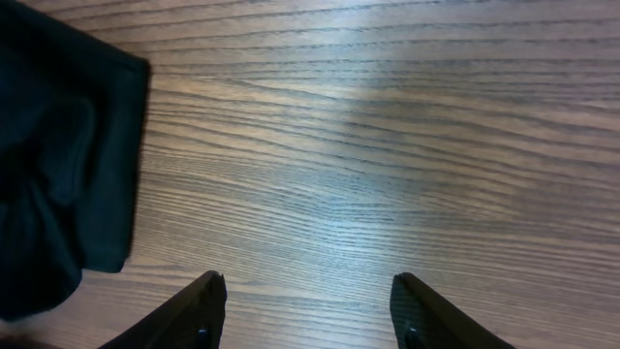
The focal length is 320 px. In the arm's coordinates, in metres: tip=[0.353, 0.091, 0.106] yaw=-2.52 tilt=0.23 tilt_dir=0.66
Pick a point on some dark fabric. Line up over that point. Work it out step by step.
Dark fabric: pixel (74, 82)
Going straight down, the gripper lands at: (350, 153)
Gap right in the image ≈ -0.194 m
Gap up in the image ≈ 0.035 m
Image right, in the arm's axes = (cos(yaw), sin(yaw)) = (cos(-2.52), sin(-2.52)) = (-0.813, -0.582)
Image up, in the arm's axes = (-sin(yaw), cos(yaw)) = (0.582, -0.813)
Move = gap right × image right + gap up × image up = -0.194 × (-0.813, -0.582) + 0.035 × (0.582, -0.813) = (0.178, 0.084) m
Goal = tip + move = (0.353, 0.091) + (0.178, 0.084) = (0.531, 0.175) m
Distance to move = √(0.178² + 0.084²) = 0.197 m
Already lined up (within 0.02 m)? 0.197 ≥ 0.02, so no
